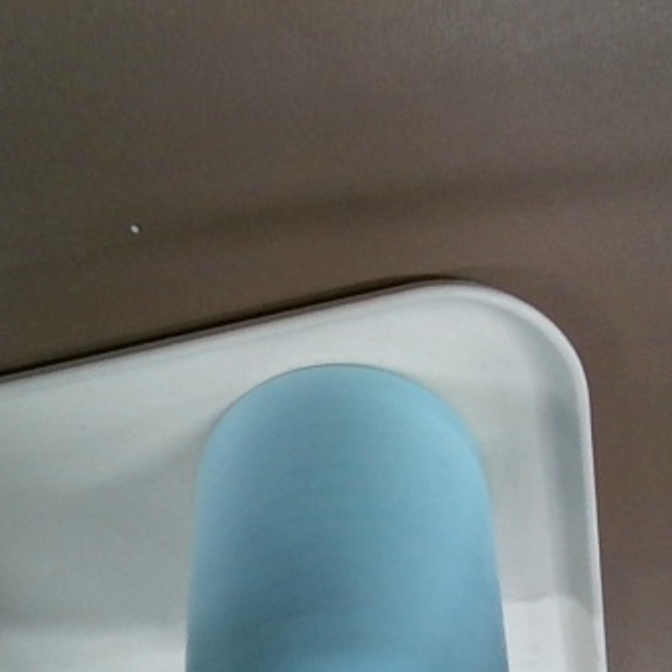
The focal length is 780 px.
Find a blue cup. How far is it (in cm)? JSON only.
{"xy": [346, 624], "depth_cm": 12.2}
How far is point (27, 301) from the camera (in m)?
0.166
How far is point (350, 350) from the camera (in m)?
0.179
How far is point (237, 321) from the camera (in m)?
0.175
